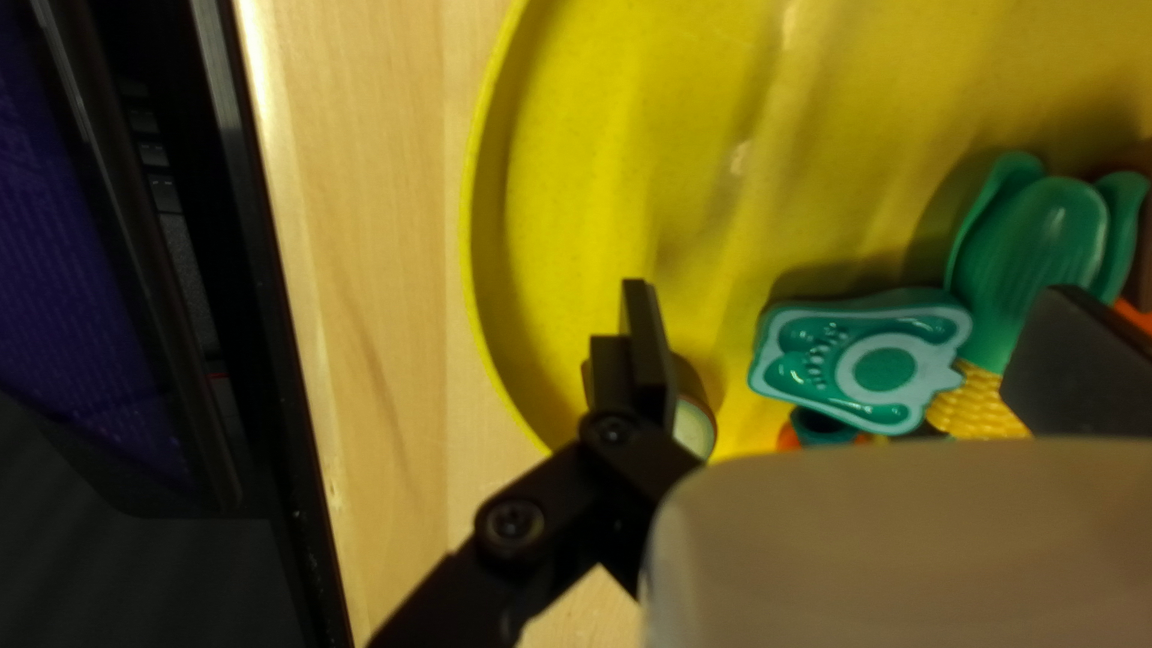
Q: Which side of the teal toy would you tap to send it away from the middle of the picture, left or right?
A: left
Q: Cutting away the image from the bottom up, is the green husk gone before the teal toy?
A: no
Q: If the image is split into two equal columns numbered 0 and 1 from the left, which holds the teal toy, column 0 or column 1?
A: column 1
